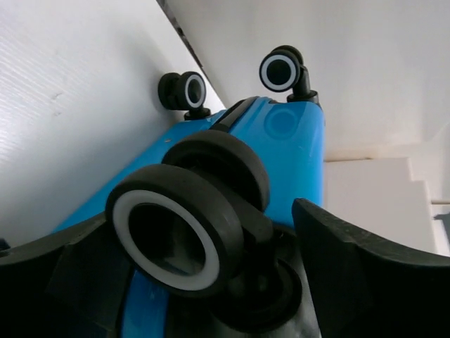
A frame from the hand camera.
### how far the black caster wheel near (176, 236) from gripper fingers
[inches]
2.1

